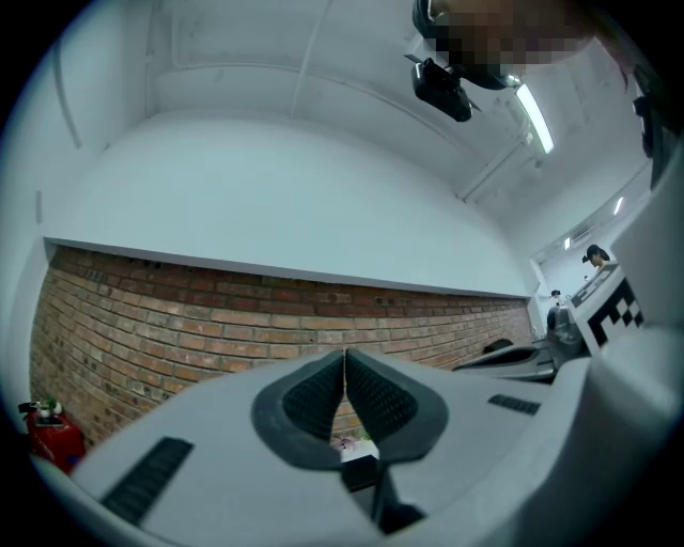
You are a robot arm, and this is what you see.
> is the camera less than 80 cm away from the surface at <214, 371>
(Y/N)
Y
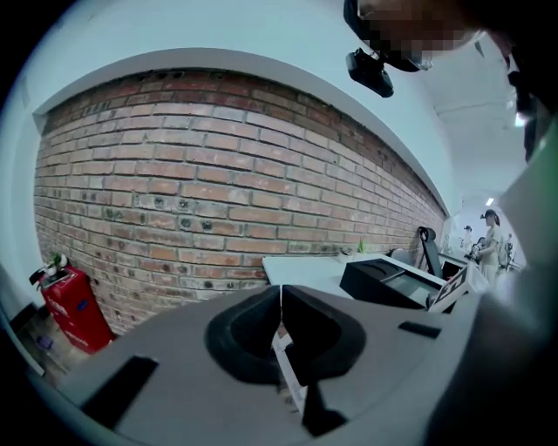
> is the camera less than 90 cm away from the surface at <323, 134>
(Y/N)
Y
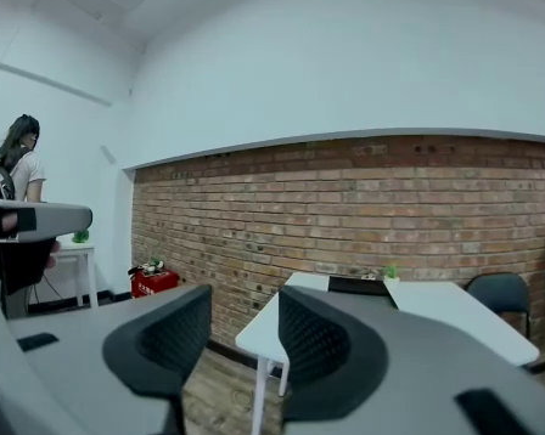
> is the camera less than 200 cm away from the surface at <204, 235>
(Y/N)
Y
